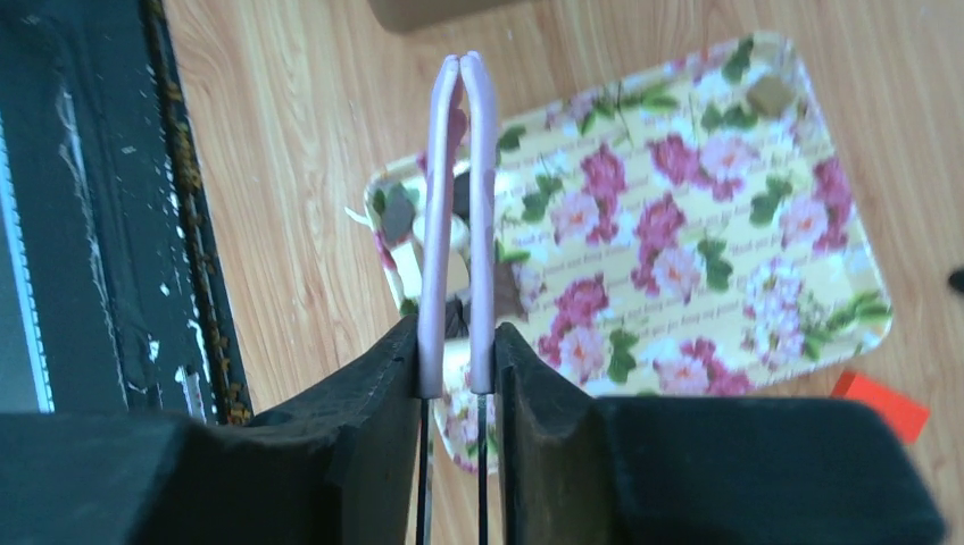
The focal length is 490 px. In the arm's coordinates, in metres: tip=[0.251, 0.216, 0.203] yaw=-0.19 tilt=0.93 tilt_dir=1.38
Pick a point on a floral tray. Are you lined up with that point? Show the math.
Floral tray: at (684, 246)
Spot straight below the gripper: (457, 328)
Gap right in the picture ≈ 0.140 m
Gap up in the picture ≈ 0.040 m
Picture right, in the arm's axes = (cos(yaw), sin(yaw)) = (cos(-0.19), sin(-0.19)) = (0.982, -0.189)
Picture up, in the arm's axes = (-sin(yaw), cos(yaw)) = (0.189, 0.982)
Move = gap right · picture right + gap up · picture up = 0.140 · (0.982, -0.189) + 0.040 · (0.189, 0.982) = (0.145, 0.013) m
New position = tip + move = (0.251, 0.216) + (0.145, 0.013) = (0.396, 0.229) m
Length of the move = √(0.145² + 0.013²) = 0.146 m
Lined up (within 0.02 m)? 0.146 ≥ 0.02, so no
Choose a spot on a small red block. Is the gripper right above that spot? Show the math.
Small red block: at (905, 414)
Spot straight below the gripper: (457, 328)
Gap right in the picture ≈ 0.272 m
Gap up in the picture ≈ -0.068 m
Picture right, in the arm's axes = (cos(yaw), sin(yaw)) = (cos(-0.19), sin(-0.19)) = (0.982, -0.189)
Picture up, in the arm's axes = (-sin(yaw), cos(yaw)) = (0.189, 0.982)
Move = gap right · picture right + gap up · picture up = 0.272 · (0.982, -0.189) + (-0.068) · (0.189, 0.982) = (0.254, -0.118) m
New position = tip + move = (0.251, 0.216) + (0.254, -0.118) = (0.505, 0.098) m
Length of the move = √(0.254² + (-0.118)²) = 0.280 m
Lined up (within 0.02 m)? 0.280 ≥ 0.02, so no
